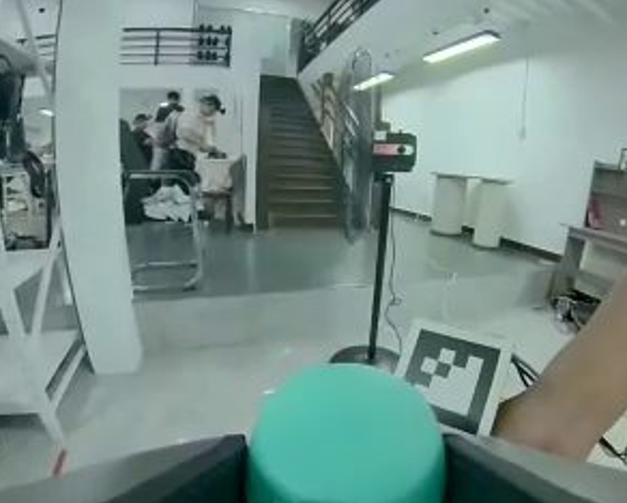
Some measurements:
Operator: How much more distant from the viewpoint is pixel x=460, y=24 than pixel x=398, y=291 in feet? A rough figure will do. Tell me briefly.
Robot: By about 4 feet.
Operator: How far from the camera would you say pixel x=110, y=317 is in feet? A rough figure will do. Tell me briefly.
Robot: Close to 5 feet.
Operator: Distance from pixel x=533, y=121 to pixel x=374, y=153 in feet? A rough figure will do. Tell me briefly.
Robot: Around 10 feet.
